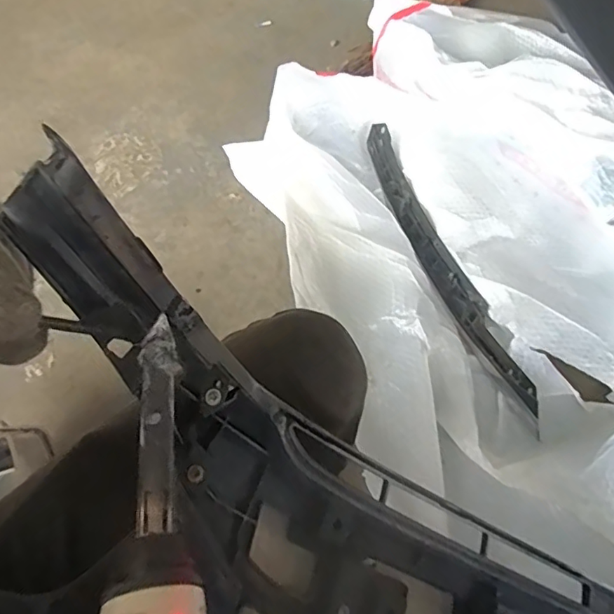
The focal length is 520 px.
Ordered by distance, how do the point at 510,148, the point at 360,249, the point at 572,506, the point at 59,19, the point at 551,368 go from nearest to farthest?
1. the point at 572,506
2. the point at 551,368
3. the point at 360,249
4. the point at 510,148
5. the point at 59,19

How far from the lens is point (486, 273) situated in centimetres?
85.0

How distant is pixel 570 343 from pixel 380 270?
0.307 m

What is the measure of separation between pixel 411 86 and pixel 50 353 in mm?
785

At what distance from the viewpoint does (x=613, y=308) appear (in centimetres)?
84.4

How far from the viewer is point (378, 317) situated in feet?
2.722

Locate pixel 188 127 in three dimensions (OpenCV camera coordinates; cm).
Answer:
(-24.7, -37.7, 106.9)

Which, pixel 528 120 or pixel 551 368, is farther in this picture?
pixel 528 120

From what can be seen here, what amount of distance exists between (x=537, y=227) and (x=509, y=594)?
619mm

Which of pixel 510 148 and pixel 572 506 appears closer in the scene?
pixel 572 506

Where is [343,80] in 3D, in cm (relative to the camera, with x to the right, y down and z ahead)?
(6.9, -41.9, 93.0)

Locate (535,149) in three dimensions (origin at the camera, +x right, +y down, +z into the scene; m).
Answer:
(0.430, -0.298, 0.951)

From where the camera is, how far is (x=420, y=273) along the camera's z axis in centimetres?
85.5

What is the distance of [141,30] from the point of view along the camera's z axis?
3.971 feet

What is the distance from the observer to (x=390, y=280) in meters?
0.845

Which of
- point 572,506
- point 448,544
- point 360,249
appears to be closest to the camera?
point 448,544

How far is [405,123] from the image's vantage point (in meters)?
0.972

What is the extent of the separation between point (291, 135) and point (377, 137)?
0.605 feet

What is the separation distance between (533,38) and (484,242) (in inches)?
19.68

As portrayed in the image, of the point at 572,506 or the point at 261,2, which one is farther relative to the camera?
the point at 261,2

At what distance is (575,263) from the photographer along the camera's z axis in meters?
0.884

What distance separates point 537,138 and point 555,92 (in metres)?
0.088

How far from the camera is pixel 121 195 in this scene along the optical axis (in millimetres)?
996
